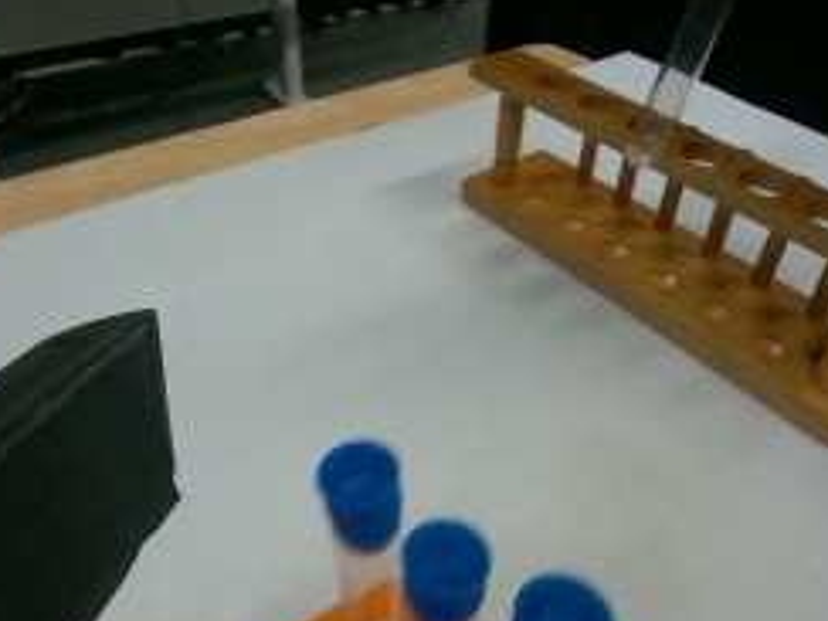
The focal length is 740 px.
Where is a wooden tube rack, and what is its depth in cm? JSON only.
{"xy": [805, 354], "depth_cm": 32.9}
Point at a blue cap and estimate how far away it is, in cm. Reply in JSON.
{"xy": [446, 554], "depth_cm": 13.2}
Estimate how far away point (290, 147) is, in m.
0.523
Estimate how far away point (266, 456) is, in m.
0.288
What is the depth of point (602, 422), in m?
0.312
